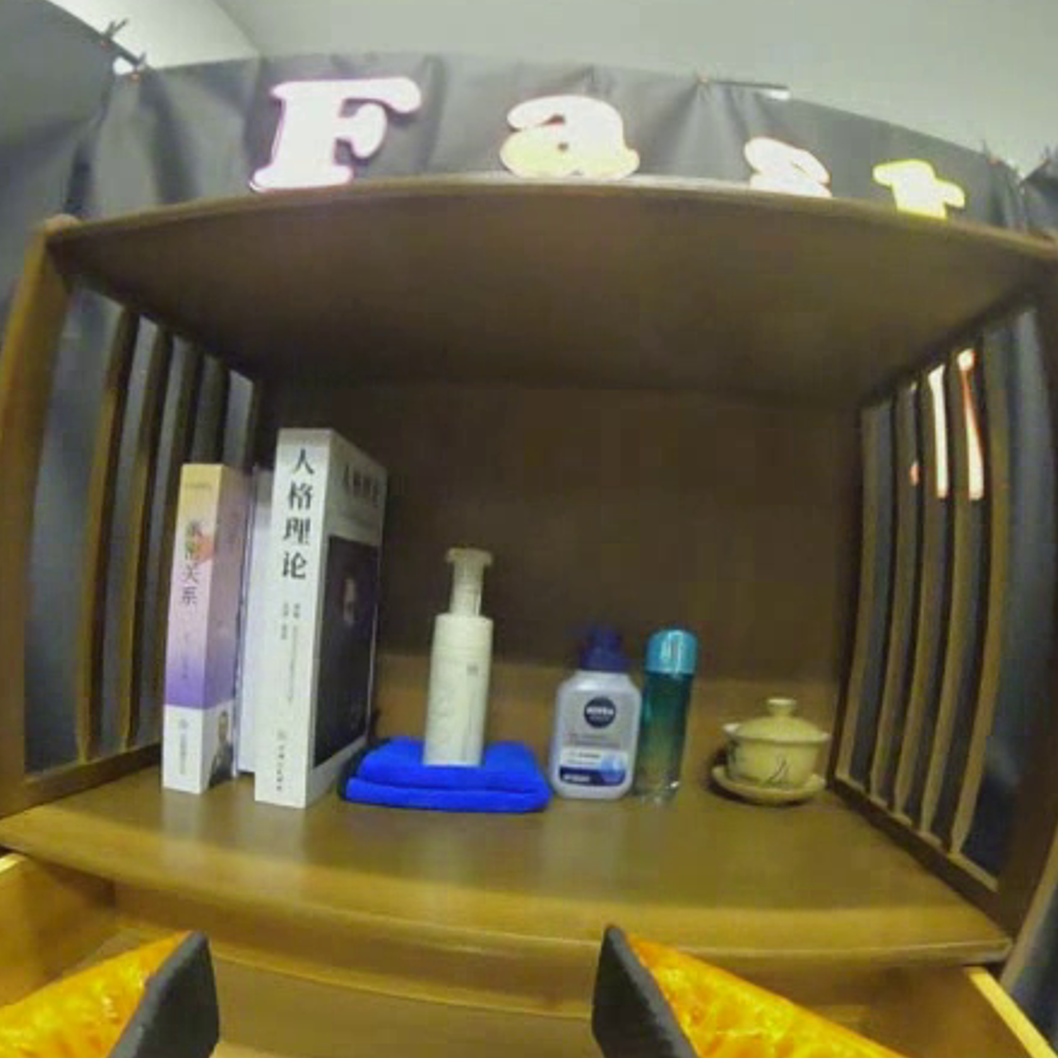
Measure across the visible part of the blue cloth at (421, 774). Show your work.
Real span ≈ 12.7 cm
Opposite edges: (352, 773), (542, 778)
Apparent span = √((542 − 352)² + (778 − 773)²) = 190 px
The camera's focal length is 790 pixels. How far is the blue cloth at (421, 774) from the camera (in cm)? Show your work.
Depth = focal length × real span / apparent span = 790 × 12.7 / 190 = 52.8 cm
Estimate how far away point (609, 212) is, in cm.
33.9
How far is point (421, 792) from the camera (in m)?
0.505
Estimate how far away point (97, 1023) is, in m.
0.103
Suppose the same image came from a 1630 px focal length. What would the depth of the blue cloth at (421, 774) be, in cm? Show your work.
Depth = focal length × real span / apparent span = 1630 × 12.7 / 190 = 109.0 cm
